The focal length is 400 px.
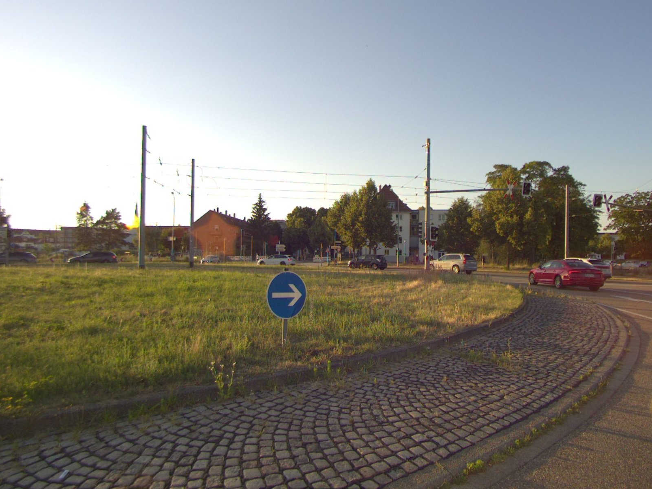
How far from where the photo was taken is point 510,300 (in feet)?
34.1

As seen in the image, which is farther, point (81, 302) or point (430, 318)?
point (81, 302)

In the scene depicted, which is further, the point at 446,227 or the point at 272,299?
the point at 446,227

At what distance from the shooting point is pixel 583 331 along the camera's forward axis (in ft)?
23.4

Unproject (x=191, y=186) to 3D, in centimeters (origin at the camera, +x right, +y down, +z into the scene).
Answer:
(-1113, -460, 3351)

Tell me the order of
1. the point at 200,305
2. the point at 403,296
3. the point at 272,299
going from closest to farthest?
the point at 272,299 → the point at 200,305 → the point at 403,296

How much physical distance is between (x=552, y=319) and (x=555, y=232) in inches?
2350

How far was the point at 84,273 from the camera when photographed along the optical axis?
13956 mm

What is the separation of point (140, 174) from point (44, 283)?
1512 centimetres

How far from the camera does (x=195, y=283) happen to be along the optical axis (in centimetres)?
1121

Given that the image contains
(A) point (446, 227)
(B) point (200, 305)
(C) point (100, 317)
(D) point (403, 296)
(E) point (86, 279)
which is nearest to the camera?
(C) point (100, 317)

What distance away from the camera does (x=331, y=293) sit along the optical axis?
422 inches

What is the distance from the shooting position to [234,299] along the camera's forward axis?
867 cm

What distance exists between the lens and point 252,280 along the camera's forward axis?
12.8m

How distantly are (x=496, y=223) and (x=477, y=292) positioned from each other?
35.5 m

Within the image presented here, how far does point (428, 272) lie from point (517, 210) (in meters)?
29.1

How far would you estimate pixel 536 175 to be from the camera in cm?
4917

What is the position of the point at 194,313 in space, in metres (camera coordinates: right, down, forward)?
(-2.29, 1.15, 7.03)

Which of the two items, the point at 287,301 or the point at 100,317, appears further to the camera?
the point at 100,317

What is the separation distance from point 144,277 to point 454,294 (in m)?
9.87

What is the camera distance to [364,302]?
29.4 feet

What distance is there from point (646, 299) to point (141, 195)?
2523 cm

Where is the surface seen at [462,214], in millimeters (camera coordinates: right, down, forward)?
(20270, -4252, 59253)
